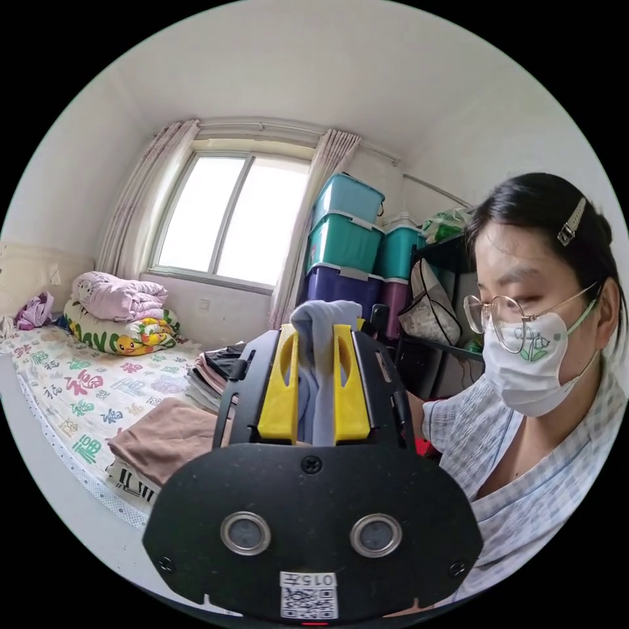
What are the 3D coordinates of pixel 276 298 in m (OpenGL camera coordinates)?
(-0.318, 0.165, -1.355)

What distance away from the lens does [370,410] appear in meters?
0.067

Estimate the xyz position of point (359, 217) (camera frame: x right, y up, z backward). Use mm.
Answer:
(246, 616, -981)

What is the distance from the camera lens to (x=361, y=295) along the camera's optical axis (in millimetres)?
983

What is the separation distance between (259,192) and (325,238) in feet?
4.028

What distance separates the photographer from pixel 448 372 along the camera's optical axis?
948 millimetres

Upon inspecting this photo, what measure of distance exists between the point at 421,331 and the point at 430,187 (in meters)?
1.364

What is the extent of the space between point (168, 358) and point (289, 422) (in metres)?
1.311

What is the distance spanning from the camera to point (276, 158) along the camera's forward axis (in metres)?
1.506

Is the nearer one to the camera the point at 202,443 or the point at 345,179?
the point at 202,443

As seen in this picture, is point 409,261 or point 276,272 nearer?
point 409,261

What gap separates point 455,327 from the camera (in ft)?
2.174

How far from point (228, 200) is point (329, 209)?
1280 millimetres

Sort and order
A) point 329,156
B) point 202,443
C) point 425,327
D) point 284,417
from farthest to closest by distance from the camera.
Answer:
point 329,156 > point 425,327 > point 202,443 > point 284,417

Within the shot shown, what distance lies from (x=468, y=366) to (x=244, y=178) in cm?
249.8

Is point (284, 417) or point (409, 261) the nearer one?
point (284, 417)

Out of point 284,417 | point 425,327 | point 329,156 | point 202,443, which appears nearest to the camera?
point 284,417

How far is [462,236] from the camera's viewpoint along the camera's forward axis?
1.808 feet

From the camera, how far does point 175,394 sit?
2.011 ft

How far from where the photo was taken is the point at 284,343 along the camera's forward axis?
0.102 metres

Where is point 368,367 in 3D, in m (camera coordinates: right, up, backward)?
(0.025, -0.023, -0.086)

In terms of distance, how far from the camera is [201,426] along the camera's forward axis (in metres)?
0.404

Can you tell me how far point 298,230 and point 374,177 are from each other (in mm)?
1076
